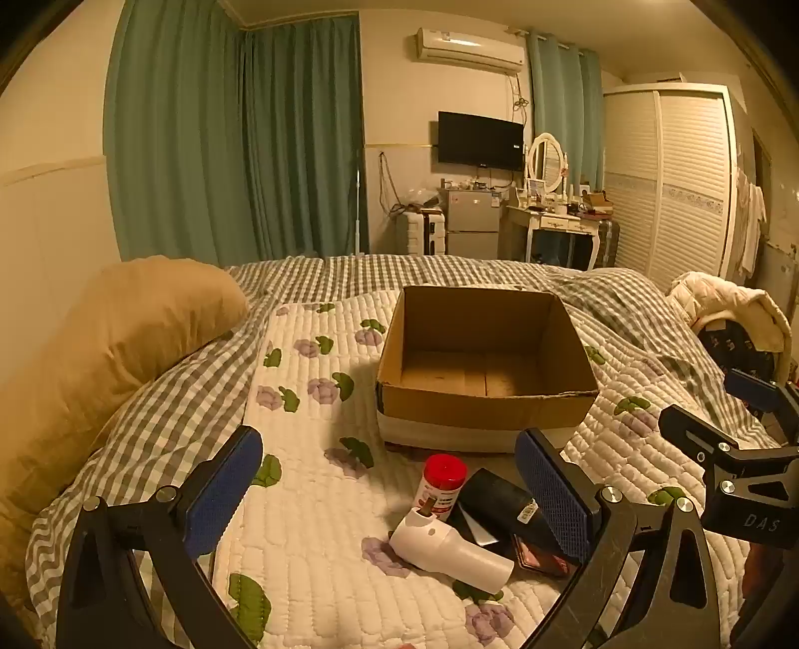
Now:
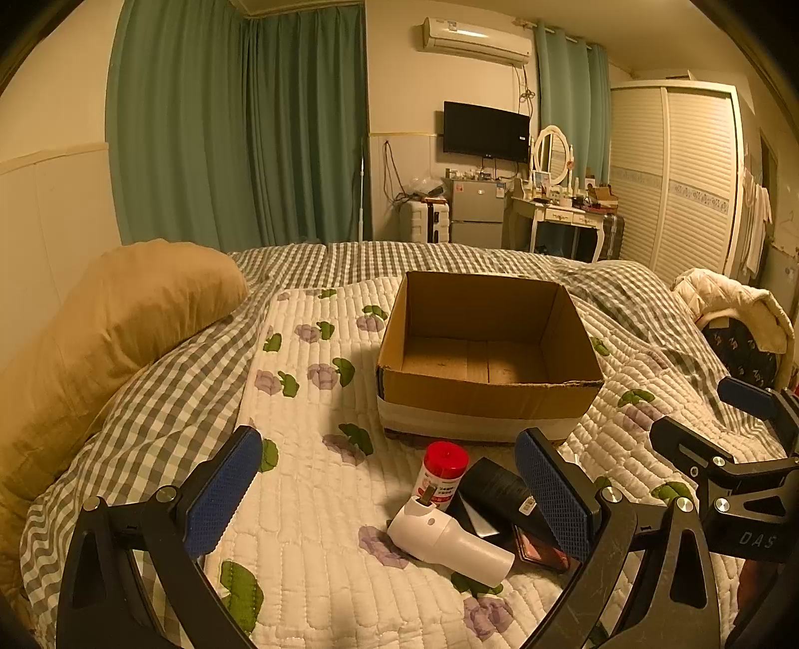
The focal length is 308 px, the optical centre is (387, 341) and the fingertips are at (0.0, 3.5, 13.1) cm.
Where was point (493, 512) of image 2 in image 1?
[492, 521]
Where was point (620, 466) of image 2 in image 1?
[617, 472]
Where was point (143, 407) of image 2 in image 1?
[147, 423]
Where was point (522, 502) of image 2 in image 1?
[520, 511]
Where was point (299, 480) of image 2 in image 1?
[303, 494]
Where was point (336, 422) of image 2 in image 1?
[337, 436]
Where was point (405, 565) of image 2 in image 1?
[407, 574]
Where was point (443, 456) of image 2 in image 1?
[442, 468]
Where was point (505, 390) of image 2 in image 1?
[501, 402]
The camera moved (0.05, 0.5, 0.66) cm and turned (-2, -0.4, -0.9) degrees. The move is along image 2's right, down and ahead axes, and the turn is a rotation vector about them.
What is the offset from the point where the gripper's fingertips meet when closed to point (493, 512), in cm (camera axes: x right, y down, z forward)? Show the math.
Same point in image 1: (492, 521)
Lens distortion: too large to triangulate
Depth by eye ≈ 22.1 cm
Right of the camera ≈ 9.0 cm
Down from the camera ≈ 14.5 cm
From the fingertips = (right, down, depth) − fingertips = (9.0, 14.5, 22.1) − (0.0, 3.5, 13.1) = (9.0, 11.0, 9.0) cm
Between the fingers? no
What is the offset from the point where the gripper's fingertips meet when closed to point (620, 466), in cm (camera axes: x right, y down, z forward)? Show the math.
Same point in image 1: (617, 472)
Lens distortion: too large to triangulate
Depth by eye ≈ 22.0 cm
Right of the camera ≈ 23.1 cm
Down from the camera ≈ 12.3 cm
From the fingertips = (right, down, depth) − fingertips = (23.1, 12.3, 22.0) − (0.0, 3.5, 13.1) = (23.1, 8.8, 8.9) cm
Between the fingers? no
